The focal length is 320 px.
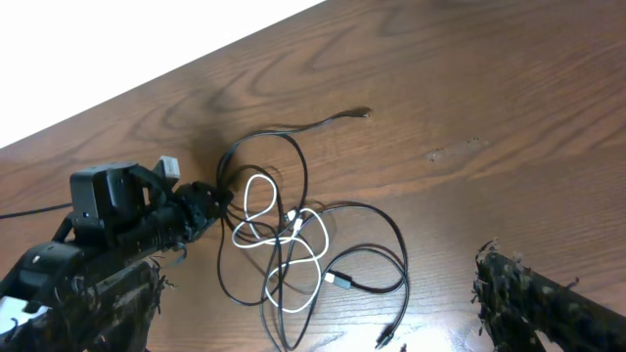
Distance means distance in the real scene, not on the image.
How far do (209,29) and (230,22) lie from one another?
1.52 inches

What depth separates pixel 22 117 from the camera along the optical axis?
0.69 meters

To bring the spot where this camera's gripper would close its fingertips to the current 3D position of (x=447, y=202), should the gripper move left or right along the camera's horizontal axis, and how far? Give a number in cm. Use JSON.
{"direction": "right", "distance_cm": 19.3}

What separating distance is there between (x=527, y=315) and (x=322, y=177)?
441 millimetres

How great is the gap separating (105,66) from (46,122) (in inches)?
11.47

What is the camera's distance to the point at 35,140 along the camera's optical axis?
76.5 cm

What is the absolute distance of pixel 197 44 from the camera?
0.58 metres

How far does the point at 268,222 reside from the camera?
0.54m

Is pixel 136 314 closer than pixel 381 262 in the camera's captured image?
Yes

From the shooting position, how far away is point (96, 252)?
1.082 feet

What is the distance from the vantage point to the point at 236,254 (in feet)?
1.80

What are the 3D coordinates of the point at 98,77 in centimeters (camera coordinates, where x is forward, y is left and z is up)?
(61.1, 41.1, 18.8)

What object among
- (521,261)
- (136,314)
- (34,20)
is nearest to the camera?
(136,314)

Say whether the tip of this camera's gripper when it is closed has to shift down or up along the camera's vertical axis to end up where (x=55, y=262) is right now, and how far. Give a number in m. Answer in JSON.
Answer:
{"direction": "down", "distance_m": 0.051}

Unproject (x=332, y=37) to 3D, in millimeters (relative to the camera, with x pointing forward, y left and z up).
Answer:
(529, -37, 229)

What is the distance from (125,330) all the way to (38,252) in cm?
33.1

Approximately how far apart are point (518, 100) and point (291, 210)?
14.33 inches

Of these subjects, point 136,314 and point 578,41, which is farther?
point 578,41

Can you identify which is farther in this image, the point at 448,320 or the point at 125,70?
the point at 125,70

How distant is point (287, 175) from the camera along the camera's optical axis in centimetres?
53.2

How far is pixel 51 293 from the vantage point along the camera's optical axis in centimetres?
28.6

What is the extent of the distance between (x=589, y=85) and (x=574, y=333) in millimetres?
480

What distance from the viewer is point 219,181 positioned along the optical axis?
22.62 inches

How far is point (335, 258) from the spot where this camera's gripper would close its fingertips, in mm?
408

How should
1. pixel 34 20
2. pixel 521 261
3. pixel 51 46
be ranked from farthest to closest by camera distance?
1. pixel 51 46
2. pixel 34 20
3. pixel 521 261

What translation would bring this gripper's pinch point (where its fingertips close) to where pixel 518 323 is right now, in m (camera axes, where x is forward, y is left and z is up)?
(-0.020, -0.050, 0.000)

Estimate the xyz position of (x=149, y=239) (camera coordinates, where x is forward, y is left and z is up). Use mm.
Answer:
(390, 199, -80)
